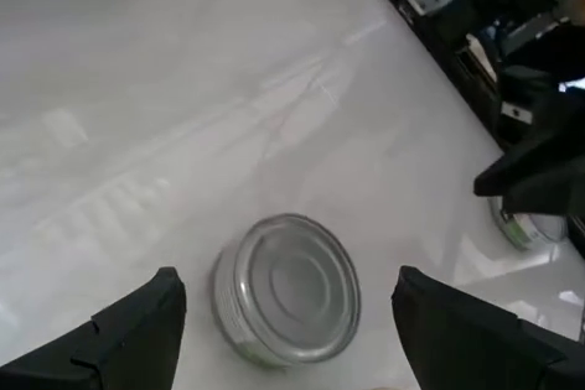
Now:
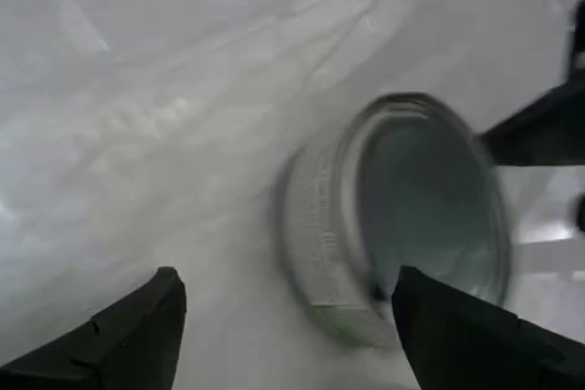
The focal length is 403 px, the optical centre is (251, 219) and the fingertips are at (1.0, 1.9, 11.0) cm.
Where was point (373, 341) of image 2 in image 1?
[276, 364]
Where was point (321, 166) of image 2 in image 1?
[227, 264]
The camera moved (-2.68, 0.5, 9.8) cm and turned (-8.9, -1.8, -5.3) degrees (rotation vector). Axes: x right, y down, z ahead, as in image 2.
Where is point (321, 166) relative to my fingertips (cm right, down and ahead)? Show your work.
Match in image 1: (227, 264)
Lens distortion: small
Corrected for the turn = (227, 264) rotated by (8.9, 1.8, 5.3) degrees = (239, 199)
Shift in x = 239 - 321 = -82 px
Pixels from centre = 239 - 251 = -12 px
Depth = (focal length · move right - pixels from centre · move ahead) / shift = (403 · (-2.68) - (-12) · 9.8) / (-82) = (-1080.04 - (-117.6)) / (-82) = -962.44 / (-82) = 11.7 cm
Right of the camera = (x - centre x) · depth / focal length = (321 - 251) · 11.7 / 403 = 2.0 cm
Down from the camera = (y - centre y) · depth / focal length = (166 - 219) · 11.7 / 403 = -1.5 cm
Offset = (right, down, depth) - fingertips = (2.0, -1.5, 11.7) - (1.0, 1.9, 11.0) = (1.0, -3.4, 0.7) cm
Between the fingers? no
